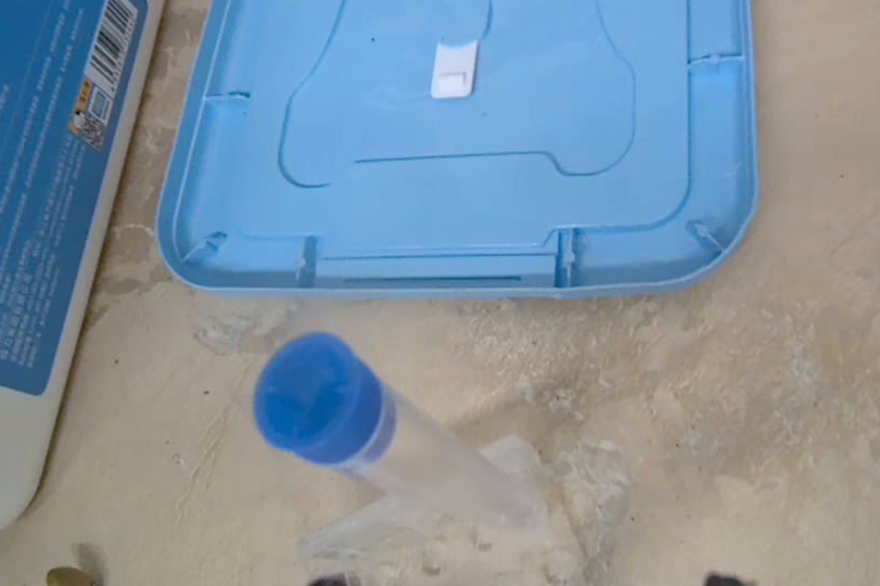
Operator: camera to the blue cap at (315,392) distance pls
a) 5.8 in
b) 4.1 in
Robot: b) 4.1 in
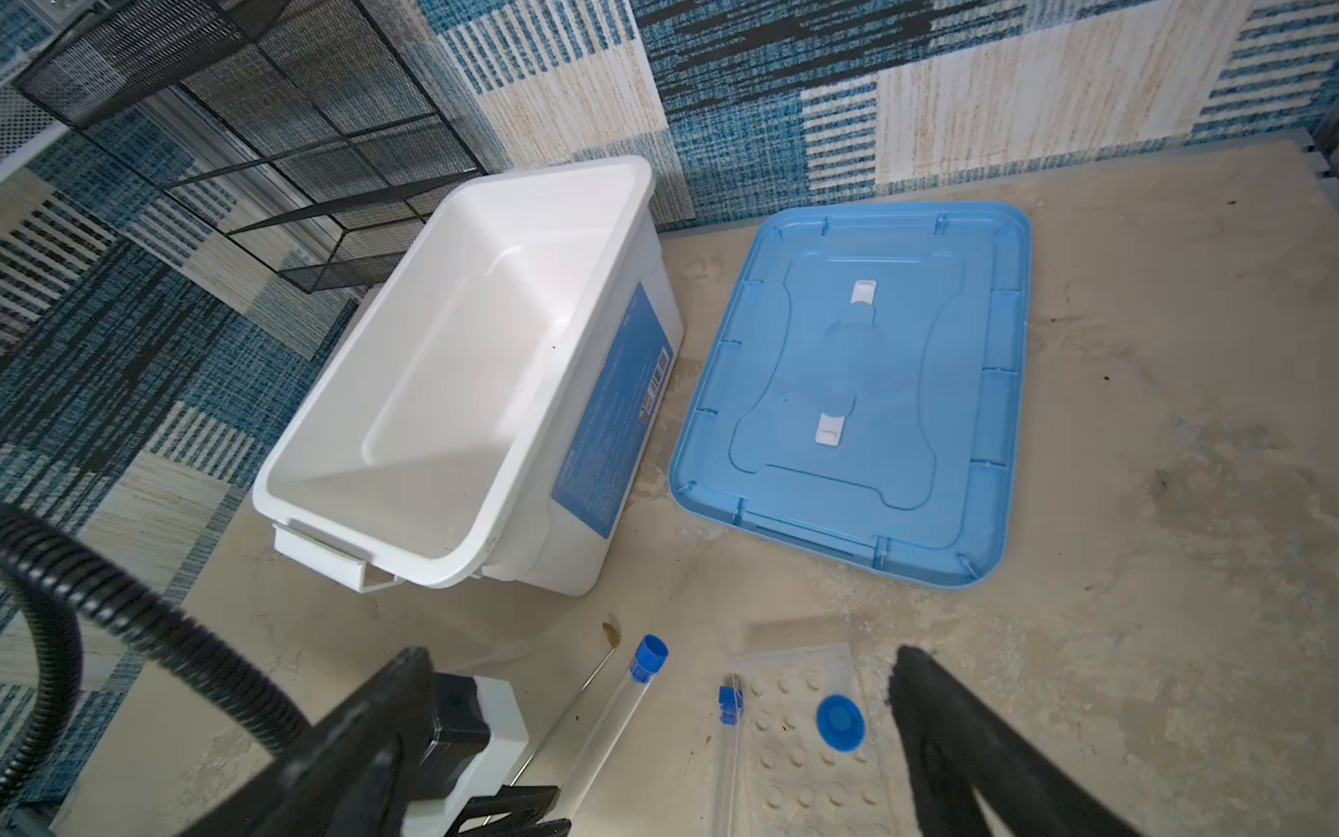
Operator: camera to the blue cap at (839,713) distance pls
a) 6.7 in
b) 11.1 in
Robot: a) 6.7 in
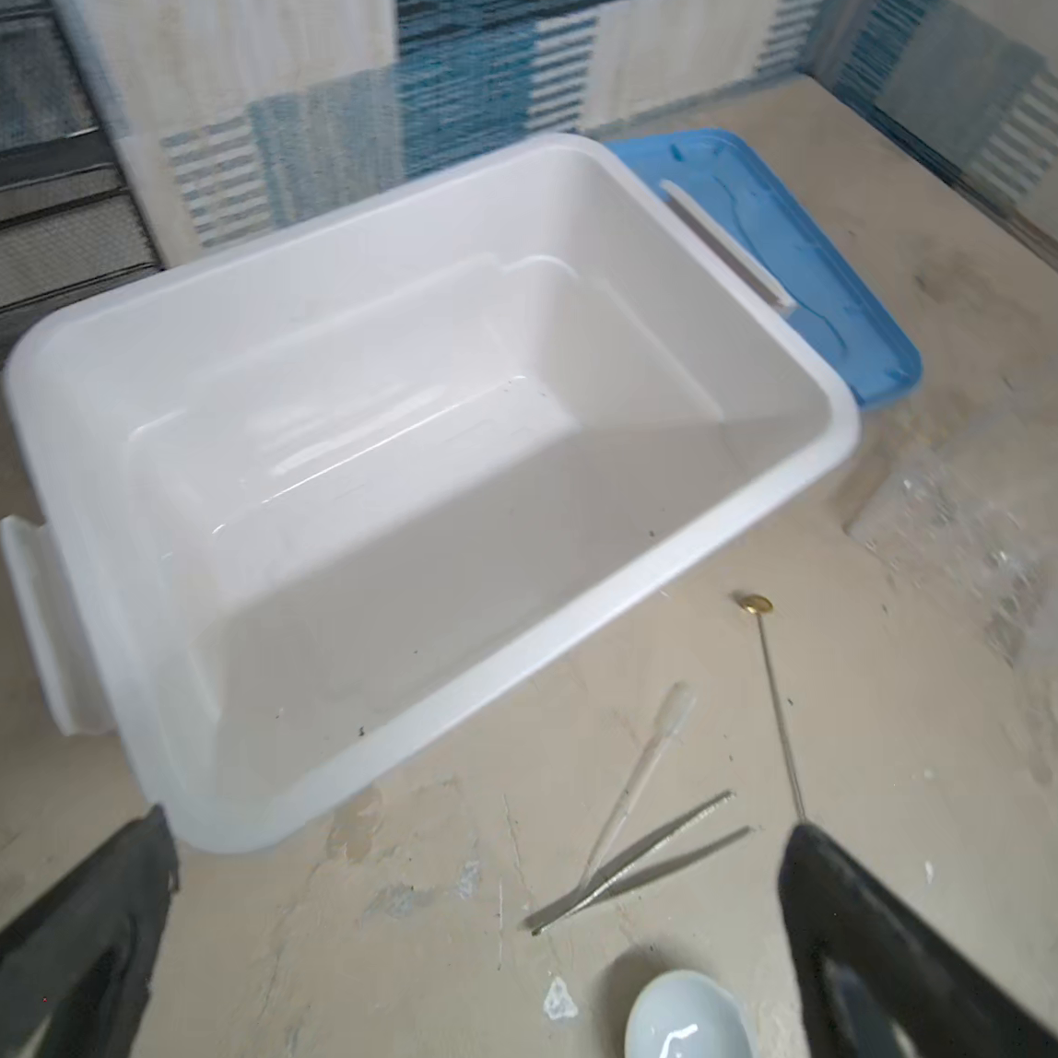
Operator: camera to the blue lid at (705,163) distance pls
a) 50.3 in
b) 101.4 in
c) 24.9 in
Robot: c) 24.9 in
